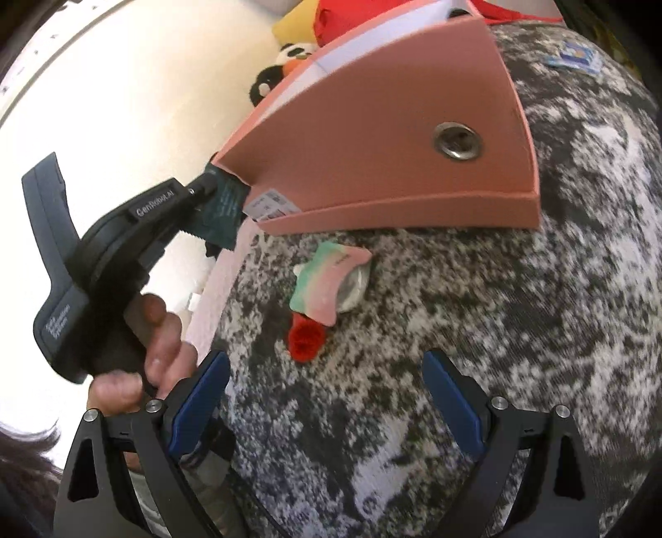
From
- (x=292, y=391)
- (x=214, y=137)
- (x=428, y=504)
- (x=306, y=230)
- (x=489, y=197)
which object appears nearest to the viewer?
(x=428, y=504)

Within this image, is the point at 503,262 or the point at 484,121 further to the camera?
the point at 503,262

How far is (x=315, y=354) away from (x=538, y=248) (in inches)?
6.70

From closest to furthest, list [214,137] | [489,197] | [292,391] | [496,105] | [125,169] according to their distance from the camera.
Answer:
[496,105], [489,197], [292,391], [125,169], [214,137]

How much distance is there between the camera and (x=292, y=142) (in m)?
0.158

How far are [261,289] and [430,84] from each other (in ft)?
0.861

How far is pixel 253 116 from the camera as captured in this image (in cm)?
27.9

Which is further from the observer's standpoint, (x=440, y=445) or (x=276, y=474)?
(x=276, y=474)

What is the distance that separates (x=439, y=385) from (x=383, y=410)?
7.8 cm

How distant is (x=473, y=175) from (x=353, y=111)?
7.0 cm

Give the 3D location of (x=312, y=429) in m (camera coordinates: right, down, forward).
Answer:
(-0.012, 0.102, 0.169)

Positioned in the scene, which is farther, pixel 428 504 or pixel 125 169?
pixel 125 169

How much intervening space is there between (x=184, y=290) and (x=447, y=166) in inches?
21.44

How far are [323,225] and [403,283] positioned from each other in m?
0.109

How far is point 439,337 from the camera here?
14.3 centimetres

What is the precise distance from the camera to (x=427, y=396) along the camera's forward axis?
0.431 feet

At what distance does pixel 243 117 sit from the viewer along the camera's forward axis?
55.0 centimetres

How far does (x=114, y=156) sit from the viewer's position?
380 millimetres

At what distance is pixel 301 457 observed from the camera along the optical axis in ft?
0.531

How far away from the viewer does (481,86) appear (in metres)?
0.070

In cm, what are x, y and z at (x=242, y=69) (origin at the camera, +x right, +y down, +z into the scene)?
(-23.0, -56.8, 51.7)

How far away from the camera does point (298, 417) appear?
183 mm

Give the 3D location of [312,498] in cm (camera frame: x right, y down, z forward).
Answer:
(-1.2, 14.5, 13.9)
